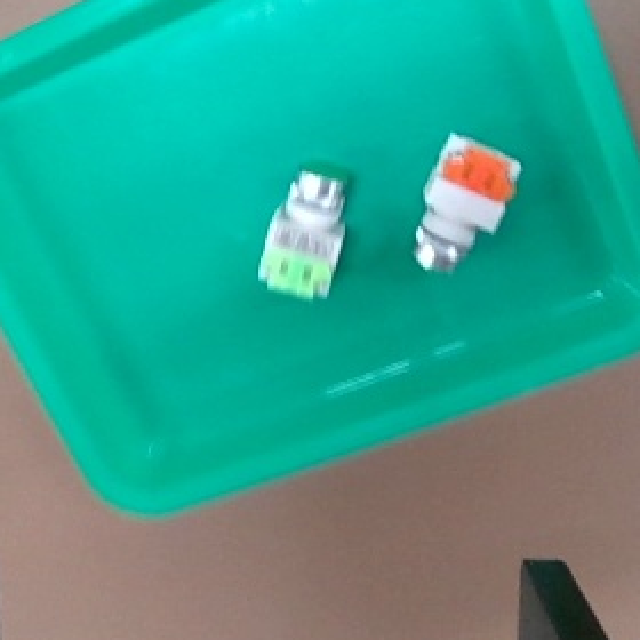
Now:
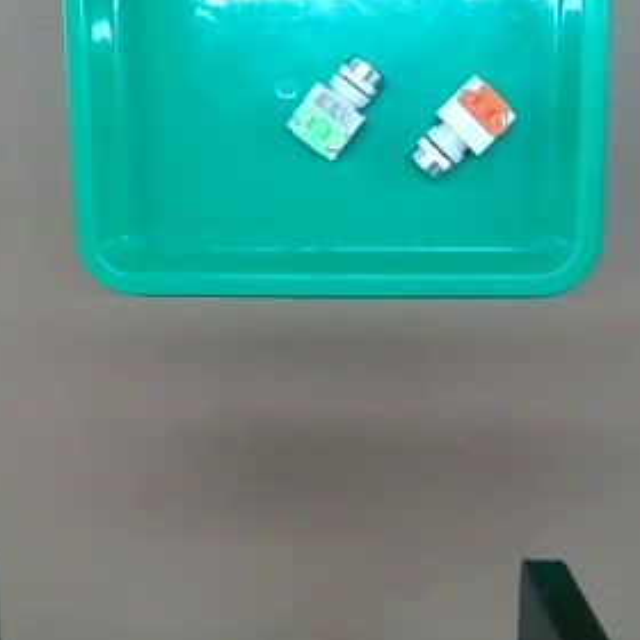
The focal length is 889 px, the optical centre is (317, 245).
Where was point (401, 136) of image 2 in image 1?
[395, 229]
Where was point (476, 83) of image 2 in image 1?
[458, 146]
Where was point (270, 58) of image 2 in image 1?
[210, 199]
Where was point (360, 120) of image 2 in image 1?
[339, 238]
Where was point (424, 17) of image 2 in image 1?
[366, 83]
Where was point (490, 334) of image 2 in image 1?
[585, 402]
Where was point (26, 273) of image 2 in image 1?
[54, 517]
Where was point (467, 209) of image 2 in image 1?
[504, 278]
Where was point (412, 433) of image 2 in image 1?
[538, 532]
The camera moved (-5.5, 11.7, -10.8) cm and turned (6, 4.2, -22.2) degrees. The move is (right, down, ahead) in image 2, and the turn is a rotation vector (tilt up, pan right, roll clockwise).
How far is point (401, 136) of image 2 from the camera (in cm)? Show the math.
Match in image 1: (395, 229)
Lens distortion: small
Without the rotation = (395, 229) rotated by (-6, -4.2, 22.2) degrees = (314, 338)
Shift in y = 338 - 136 = 202 px
Pixels from centre = 338 - 245 = 93 px
Depth = (focal length * move down - pixels from centre * move ahead) / shift = (889 * 11.7 - 93 * (-10.8)) / 202 = (10401.3 - (-1004.4)) / 202 = 11405.7 / 202 = 56.5 cm
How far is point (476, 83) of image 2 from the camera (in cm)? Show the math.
Match in image 1: (458, 146)
Lens distortion: small
Without the rotation = (458, 146) rotated by (-6, -4.2, 22.2) degrees = (402, 285)
Shift in y = 285 - 83 = 202 px
Pixels from centre = 285 - 245 = 40 px
Depth = (focal length * move down - pixels from centre * move ahead) / shift = (889 * 11.7 - 40 * (-10.8)) / 202 = (10401.3 - (-432)) / 202 = 10833.3 / 202 = 53.6 cm
